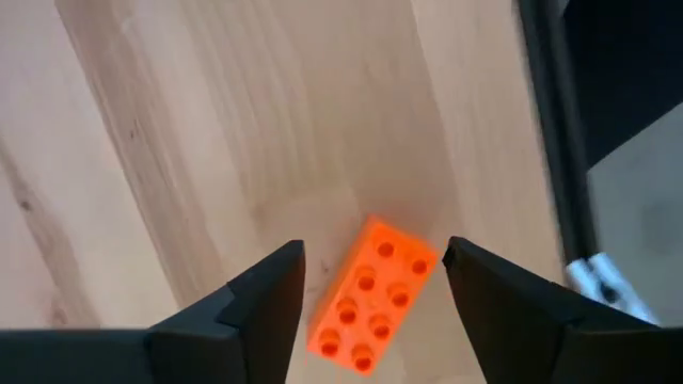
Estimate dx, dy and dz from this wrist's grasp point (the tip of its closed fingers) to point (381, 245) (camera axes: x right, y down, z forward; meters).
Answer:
(0.005, 0.002, 0.033)

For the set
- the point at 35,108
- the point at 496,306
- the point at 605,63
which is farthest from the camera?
the point at 605,63

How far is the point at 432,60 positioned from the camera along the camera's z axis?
6.06 inches

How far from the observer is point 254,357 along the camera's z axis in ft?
0.211

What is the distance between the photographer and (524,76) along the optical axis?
158mm

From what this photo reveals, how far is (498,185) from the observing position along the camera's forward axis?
0.165 metres

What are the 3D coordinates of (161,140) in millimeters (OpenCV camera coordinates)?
(-79, -24, 149)

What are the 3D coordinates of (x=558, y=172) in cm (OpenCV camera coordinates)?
(10.4, -1.1, 16.6)

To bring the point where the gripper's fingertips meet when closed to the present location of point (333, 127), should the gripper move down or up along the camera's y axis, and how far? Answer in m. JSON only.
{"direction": "up", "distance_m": 0.049}

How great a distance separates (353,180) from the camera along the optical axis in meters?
0.159

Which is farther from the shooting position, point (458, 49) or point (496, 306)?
point (458, 49)

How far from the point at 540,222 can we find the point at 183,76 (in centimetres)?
17.9

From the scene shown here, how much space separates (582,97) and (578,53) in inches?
0.85

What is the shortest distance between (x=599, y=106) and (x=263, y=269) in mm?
187

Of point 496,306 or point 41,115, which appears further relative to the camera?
point 41,115

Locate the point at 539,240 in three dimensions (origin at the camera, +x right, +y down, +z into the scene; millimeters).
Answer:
(97, 22, 171)

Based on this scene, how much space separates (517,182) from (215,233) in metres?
0.144

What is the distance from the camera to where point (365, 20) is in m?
0.149

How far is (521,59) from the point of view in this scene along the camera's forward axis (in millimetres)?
157

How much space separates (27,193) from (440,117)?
0.184 metres

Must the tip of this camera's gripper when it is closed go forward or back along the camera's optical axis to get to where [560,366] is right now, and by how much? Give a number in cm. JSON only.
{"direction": "back", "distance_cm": 5.2}

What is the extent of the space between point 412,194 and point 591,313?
0.104 metres

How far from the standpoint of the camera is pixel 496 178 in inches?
6.46

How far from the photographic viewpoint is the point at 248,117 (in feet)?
0.494

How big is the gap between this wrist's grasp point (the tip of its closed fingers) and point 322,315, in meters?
0.053

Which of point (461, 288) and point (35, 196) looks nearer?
point (461, 288)

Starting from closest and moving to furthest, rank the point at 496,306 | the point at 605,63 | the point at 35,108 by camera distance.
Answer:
the point at 496,306 < the point at 35,108 < the point at 605,63
